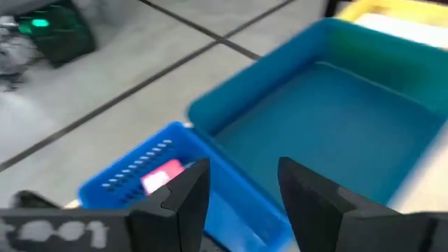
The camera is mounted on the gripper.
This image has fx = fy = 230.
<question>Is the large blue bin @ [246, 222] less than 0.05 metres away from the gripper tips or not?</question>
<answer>no</answer>
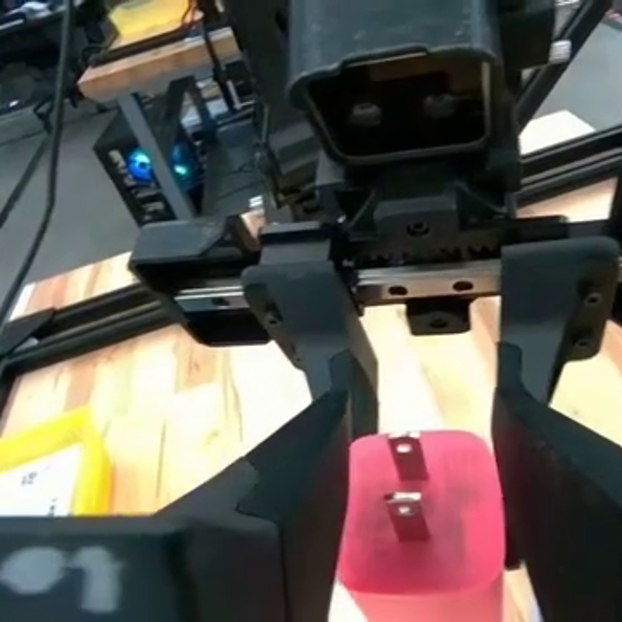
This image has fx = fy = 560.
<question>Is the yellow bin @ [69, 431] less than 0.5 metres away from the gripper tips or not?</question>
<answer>yes</answer>
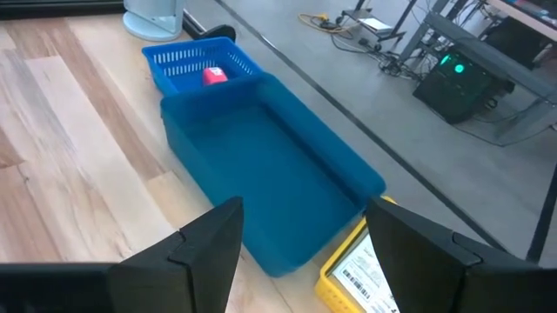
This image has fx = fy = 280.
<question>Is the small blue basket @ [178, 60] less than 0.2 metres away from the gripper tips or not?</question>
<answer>no</answer>
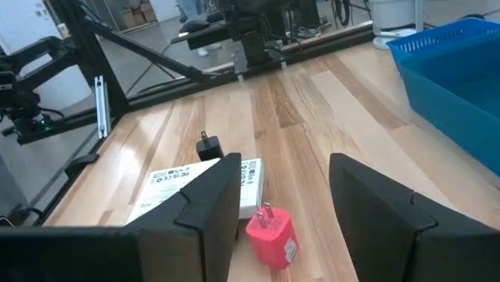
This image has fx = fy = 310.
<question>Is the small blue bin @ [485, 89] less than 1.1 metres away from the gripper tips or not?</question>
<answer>yes</answer>
